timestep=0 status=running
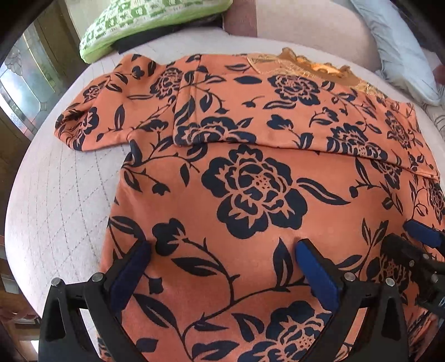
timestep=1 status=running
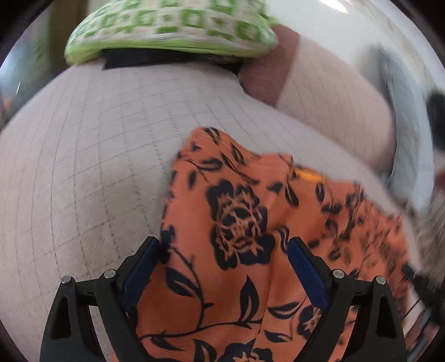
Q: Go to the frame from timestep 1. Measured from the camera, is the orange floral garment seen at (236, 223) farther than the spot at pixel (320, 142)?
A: Nope.
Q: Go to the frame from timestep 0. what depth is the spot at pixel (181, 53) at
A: About 346 millimeters from the camera.
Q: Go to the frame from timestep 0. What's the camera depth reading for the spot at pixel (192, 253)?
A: Somewhere near 116 millimeters.
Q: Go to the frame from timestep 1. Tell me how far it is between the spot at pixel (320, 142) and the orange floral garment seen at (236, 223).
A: ~345 millimeters
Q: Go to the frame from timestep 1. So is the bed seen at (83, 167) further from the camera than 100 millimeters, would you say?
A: Yep.
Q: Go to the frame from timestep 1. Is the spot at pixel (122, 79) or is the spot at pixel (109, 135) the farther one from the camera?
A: I'd go with the spot at pixel (122, 79).
